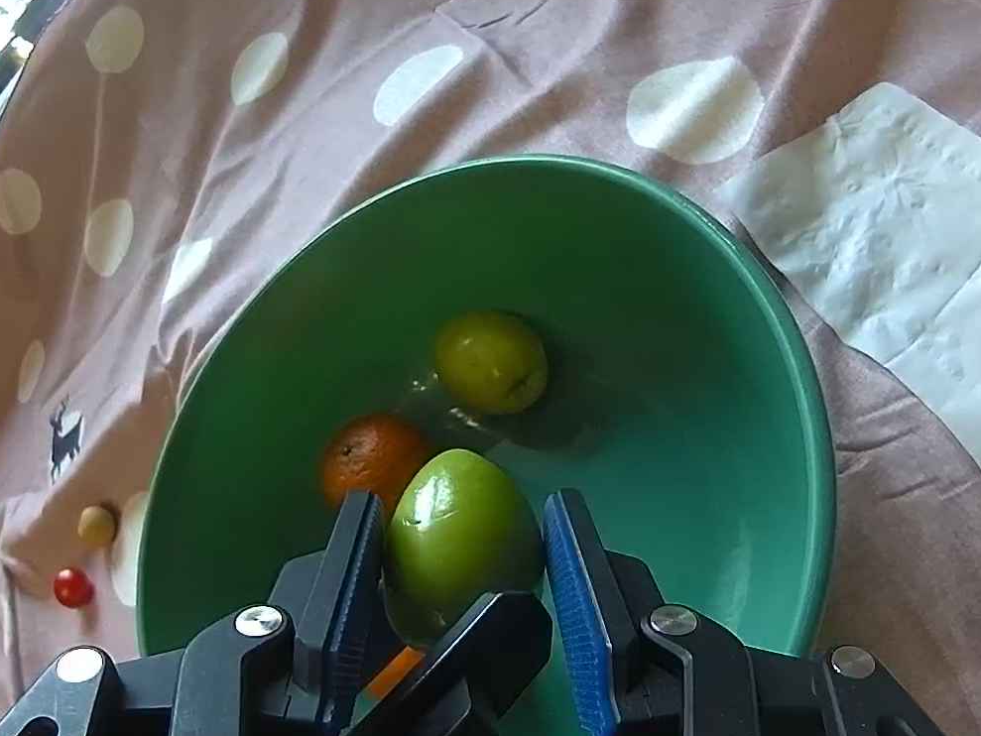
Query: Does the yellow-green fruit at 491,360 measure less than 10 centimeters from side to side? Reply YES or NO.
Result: YES
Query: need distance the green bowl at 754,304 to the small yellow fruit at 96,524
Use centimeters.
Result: About 37.7 centimeters.
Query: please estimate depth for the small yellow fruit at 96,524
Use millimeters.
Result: About 323 millimeters from the camera.
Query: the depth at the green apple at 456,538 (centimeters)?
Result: Roughly 10.5 centimeters.
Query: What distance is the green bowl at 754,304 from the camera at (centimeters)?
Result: Around 11.1 centimeters.
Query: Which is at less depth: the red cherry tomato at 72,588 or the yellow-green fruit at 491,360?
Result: The yellow-green fruit is nearer the lens.
